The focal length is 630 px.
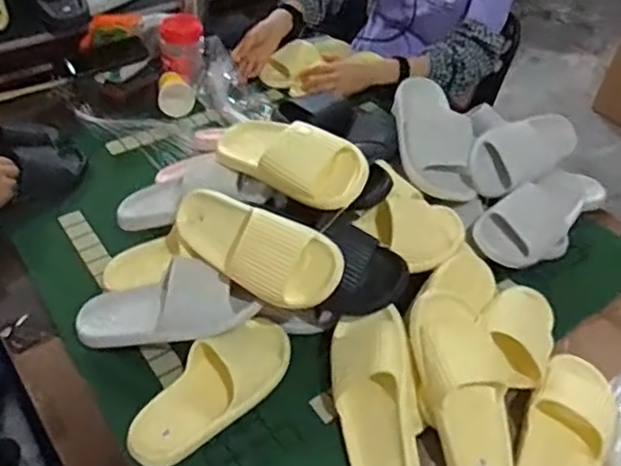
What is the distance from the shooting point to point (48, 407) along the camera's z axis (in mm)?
791

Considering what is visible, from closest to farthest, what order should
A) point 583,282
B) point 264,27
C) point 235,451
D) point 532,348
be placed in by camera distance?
point 235,451, point 532,348, point 583,282, point 264,27

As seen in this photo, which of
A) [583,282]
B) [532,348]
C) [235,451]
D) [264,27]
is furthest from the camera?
[264,27]

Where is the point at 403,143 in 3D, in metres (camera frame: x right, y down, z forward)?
(0.154, -0.148, 1.056)

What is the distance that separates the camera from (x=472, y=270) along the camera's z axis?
87.2 cm

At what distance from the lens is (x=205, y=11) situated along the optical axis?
1.306 metres

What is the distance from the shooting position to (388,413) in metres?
0.754

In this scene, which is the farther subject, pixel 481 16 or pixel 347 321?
pixel 481 16

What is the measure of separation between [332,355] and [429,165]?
0.370 meters

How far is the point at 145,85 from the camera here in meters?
1.253

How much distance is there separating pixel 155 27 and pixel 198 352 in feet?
2.437

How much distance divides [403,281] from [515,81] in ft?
5.995

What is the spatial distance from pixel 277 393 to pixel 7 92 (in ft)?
2.663

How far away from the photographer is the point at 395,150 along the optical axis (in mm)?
1078

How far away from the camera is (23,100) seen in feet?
3.950

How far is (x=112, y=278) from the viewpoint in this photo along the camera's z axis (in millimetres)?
916

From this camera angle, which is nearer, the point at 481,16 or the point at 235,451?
the point at 235,451

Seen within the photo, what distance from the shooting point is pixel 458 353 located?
2.613 ft

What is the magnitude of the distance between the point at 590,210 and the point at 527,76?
151.6cm

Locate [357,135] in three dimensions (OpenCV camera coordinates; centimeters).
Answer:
(7.9, -16.6, 108.2)

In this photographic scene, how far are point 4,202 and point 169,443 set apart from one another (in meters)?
0.501

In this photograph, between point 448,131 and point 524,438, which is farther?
point 448,131

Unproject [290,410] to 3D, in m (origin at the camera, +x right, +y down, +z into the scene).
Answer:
(-0.025, 0.225, 0.803)
